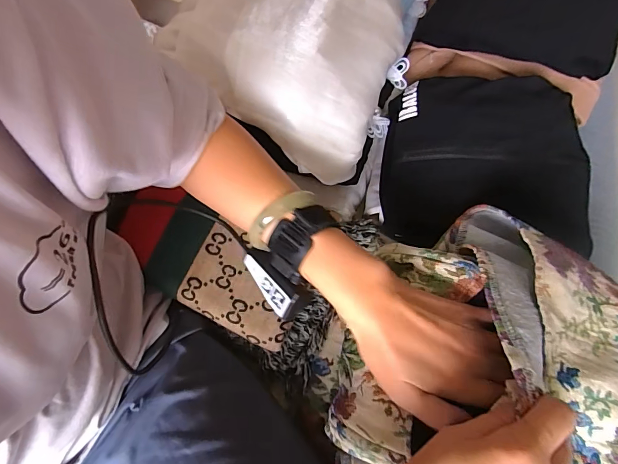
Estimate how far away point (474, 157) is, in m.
0.425
